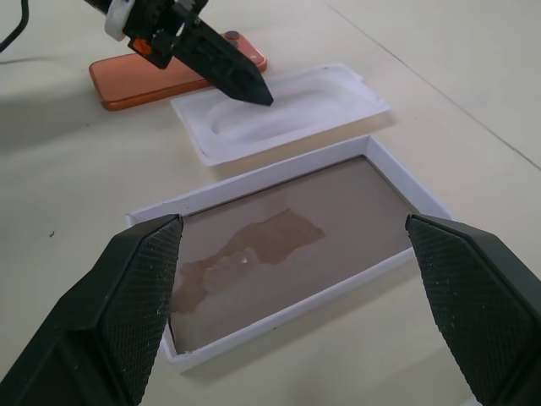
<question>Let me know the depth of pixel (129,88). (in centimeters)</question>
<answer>Close to 29.9 cm.</answer>
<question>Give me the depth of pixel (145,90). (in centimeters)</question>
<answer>I'd say 29.7 cm.</answer>
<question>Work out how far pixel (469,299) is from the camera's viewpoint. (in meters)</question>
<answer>Looks like 0.071 m.</answer>
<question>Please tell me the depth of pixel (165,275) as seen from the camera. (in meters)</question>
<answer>Pixel (165,275) sits about 0.085 m away.</answer>
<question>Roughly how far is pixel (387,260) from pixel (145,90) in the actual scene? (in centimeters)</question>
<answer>About 24.6 cm.</answer>
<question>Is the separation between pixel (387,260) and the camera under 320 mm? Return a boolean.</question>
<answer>true</answer>
